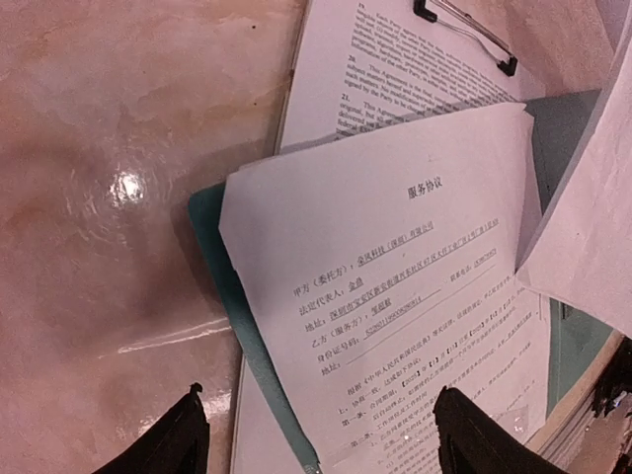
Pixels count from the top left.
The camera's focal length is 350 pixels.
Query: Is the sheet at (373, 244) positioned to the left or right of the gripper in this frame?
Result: right
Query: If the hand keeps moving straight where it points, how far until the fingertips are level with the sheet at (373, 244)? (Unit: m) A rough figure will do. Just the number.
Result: 0.08
